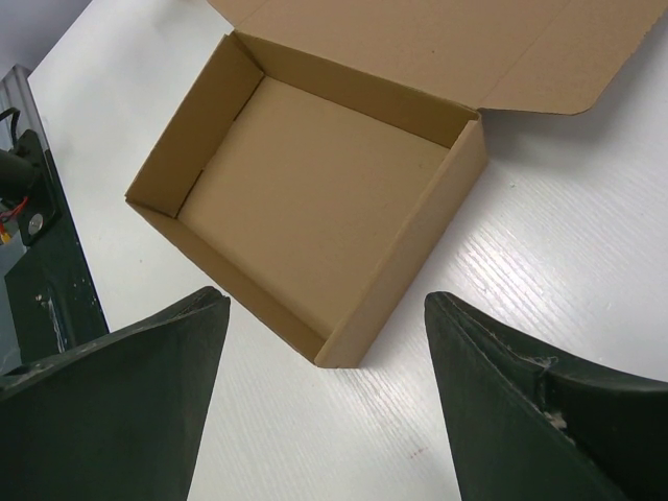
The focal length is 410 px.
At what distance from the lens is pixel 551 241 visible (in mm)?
267

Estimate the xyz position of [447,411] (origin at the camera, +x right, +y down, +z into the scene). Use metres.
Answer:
(0.035, 0.050, 0.124)

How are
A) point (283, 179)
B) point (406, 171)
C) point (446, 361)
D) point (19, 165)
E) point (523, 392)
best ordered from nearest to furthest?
1. point (523, 392)
2. point (446, 361)
3. point (406, 171)
4. point (283, 179)
5. point (19, 165)

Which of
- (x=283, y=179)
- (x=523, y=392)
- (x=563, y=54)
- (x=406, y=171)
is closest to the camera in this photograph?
(x=523, y=392)

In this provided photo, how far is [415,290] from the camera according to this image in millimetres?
298

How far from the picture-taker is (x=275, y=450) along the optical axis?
0.314m

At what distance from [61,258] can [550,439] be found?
22.39 inches

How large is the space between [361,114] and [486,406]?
12.18 inches

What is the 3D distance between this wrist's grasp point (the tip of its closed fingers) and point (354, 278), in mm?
174

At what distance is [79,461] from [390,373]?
246mm

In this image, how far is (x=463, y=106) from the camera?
0.258m

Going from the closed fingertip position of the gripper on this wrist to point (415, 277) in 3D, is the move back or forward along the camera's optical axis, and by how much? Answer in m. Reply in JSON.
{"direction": "forward", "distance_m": 0.151}

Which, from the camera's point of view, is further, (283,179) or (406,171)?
(283,179)

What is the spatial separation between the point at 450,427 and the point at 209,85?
0.368 metres

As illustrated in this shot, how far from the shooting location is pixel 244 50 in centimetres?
39.3

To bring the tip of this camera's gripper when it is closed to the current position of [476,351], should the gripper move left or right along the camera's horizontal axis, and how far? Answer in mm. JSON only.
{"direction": "right", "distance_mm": 38}

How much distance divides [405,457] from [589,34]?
0.958 ft

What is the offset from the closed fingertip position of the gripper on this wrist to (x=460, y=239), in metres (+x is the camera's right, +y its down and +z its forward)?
(0.095, -0.024, 0.144)

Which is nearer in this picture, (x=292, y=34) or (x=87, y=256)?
(x=292, y=34)

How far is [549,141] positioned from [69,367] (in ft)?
1.005

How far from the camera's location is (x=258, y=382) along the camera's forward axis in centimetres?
33.6

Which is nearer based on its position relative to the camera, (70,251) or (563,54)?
(563,54)

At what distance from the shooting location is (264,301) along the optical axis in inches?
13.01

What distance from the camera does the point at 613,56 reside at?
232 millimetres

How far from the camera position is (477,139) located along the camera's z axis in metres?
0.260

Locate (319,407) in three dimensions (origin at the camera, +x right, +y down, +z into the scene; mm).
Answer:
(-9, 120, 307)

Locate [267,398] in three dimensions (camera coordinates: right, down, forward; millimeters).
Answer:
(-51, 121, 329)
